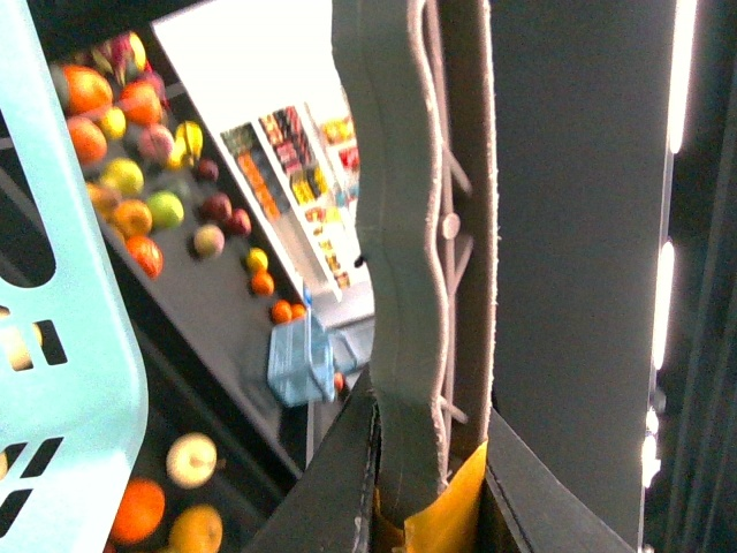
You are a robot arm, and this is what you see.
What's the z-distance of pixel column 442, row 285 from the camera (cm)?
Around 6.1 cm.
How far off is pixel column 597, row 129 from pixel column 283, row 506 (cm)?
Around 22.0 cm.
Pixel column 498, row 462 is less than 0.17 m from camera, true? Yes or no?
Yes.
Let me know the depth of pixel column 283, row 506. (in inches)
Around 2.4 in.
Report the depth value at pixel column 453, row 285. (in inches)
Around 2.5 in.
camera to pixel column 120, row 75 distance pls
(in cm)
Around 98.5 cm.
